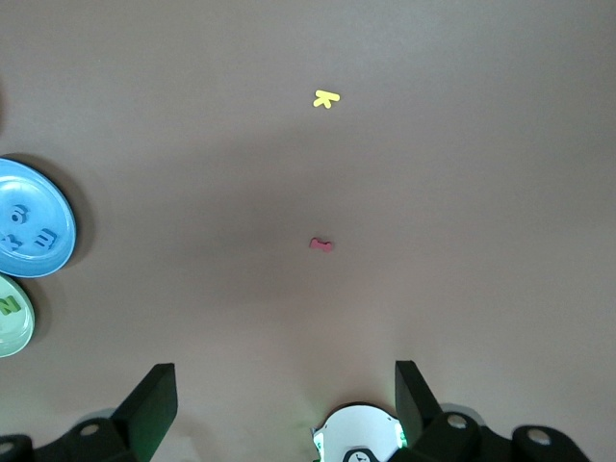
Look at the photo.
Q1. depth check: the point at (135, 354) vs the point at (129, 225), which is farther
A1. the point at (135, 354)

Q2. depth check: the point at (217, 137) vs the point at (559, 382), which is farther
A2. the point at (559, 382)

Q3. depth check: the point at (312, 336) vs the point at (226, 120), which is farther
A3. the point at (312, 336)

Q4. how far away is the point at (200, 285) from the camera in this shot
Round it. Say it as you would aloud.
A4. sixty-three centimetres

